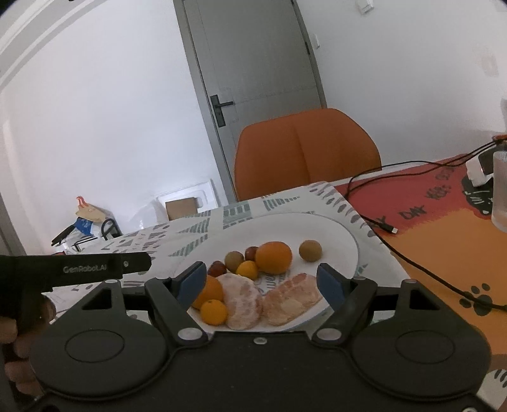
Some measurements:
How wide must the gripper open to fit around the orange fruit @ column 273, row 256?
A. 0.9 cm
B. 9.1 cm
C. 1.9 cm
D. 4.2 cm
D
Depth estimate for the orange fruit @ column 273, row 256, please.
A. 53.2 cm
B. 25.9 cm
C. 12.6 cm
B
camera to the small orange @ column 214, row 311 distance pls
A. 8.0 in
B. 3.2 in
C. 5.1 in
A
